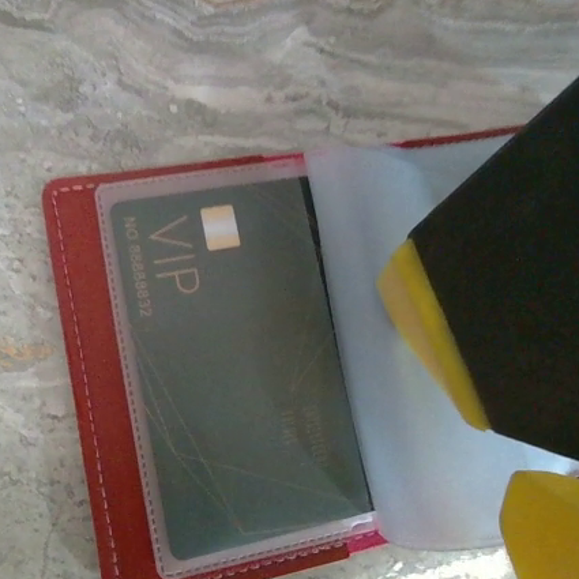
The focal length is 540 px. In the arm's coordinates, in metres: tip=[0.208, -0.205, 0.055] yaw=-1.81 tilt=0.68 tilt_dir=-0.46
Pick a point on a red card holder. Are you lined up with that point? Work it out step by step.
Red card holder: at (82, 395)
Spot straight below the gripper: (210, 479)
Offset right in the image ≈ -0.031 m
Offset up in the image ≈ 0.020 m
Image right, in the arm's axes = (cos(yaw), sin(yaw)) = (cos(-1.81), sin(-1.81)) = (-0.237, -0.972)
Image up, in the arm's axes = (-sin(yaw), cos(yaw)) = (0.972, -0.237)
Move = offset right × image right + offset up × image up = -0.031 × (-0.237, -0.972) + 0.020 × (0.972, -0.237) = (0.027, 0.025) m
New position = tip + move = (0.208, -0.205) + (0.027, 0.025) = (0.235, -0.180) m
Length of the move = √(0.027² + 0.025²) = 0.037 m
Lined up (within 0.02 m)? 0.037 ≥ 0.02, so no
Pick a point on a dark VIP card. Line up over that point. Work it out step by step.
Dark VIP card: at (240, 383)
Spot straight below the gripper: (210, 479)
Offset right in the image ≈ 0.008 m
Offset up in the image ≈ 0.023 m
Image right, in the arm's axes = (cos(yaw), sin(yaw)) = (cos(-1.81), sin(-1.81)) = (-0.237, -0.972)
Image up, in the arm's axes = (-sin(yaw), cos(yaw)) = (0.972, -0.237)
Move = offset right × image right + offset up × image up = 0.008 × (-0.237, -0.972) + 0.023 × (0.972, -0.237) = (0.020, -0.013) m
New position = tip + move = (0.208, -0.205) + (0.020, -0.013) = (0.228, -0.218) m
Length of the move = √(0.020² + (-0.013)²) = 0.024 m
Lined up before the move (within 0.02 m)? 0.024 ≥ 0.02, so no
